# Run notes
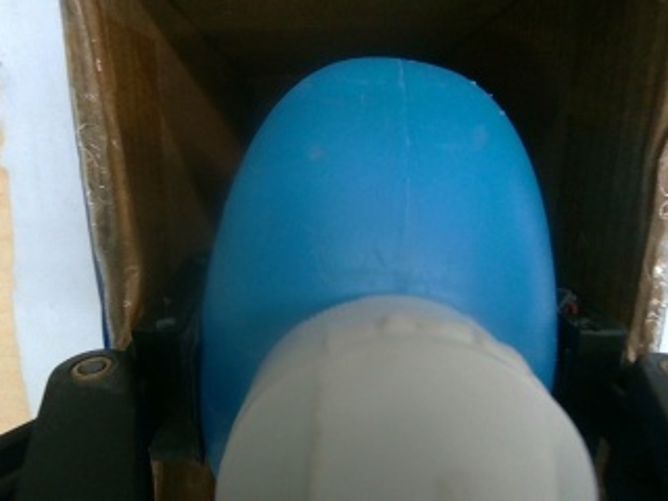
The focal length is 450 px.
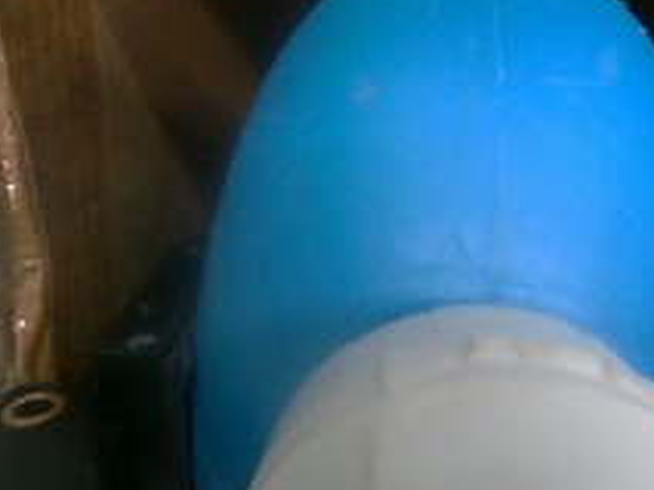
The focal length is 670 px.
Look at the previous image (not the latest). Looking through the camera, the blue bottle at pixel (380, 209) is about 2.7 inches away.
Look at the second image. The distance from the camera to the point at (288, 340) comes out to 2.8 inches.
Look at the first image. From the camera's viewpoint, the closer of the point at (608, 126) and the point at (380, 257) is the point at (380, 257).
